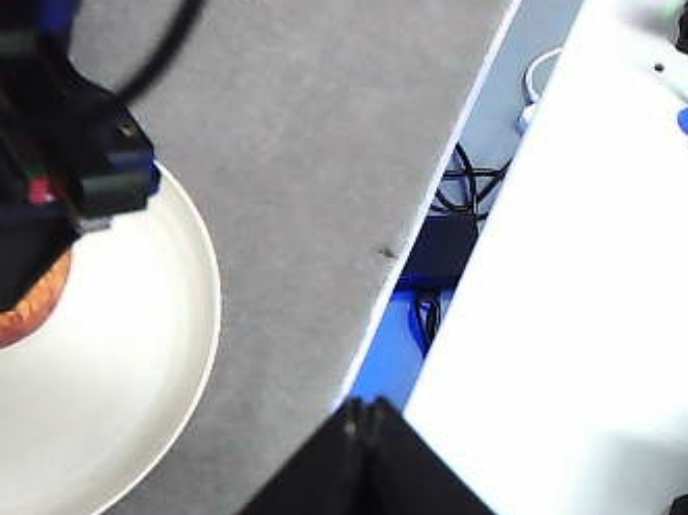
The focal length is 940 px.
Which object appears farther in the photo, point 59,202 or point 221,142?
point 221,142

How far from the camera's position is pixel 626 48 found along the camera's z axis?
0.51 m

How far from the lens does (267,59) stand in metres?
0.49

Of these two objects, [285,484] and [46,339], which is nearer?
[285,484]

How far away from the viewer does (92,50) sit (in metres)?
0.48

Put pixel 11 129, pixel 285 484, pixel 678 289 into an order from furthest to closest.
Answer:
1. pixel 678 289
2. pixel 11 129
3. pixel 285 484

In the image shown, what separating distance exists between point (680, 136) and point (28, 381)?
340 millimetres

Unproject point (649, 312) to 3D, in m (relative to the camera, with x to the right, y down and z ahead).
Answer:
(0.146, 0.026, 0.450)

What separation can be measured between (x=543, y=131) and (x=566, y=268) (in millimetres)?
76

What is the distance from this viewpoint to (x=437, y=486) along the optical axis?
0.10 m

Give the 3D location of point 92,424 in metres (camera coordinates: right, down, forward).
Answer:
(-0.105, 0.070, 0.401)

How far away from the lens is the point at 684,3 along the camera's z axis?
20.46 inches

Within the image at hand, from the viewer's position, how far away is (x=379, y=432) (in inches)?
4.63

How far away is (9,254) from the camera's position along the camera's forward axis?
315 millimetres

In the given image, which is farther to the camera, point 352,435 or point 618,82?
point 618,82

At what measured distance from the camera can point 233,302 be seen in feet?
1.42

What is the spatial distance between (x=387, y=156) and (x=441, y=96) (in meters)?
0.05

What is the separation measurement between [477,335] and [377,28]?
0.18 metres

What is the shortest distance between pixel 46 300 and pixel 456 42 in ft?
0.85

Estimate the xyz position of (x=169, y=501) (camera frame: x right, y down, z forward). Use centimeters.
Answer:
(-7.2, 10.2, 39.7)

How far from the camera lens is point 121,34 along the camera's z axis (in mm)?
484

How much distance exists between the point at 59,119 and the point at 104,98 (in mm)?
18

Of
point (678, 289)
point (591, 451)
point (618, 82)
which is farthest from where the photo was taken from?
point (618, 82)
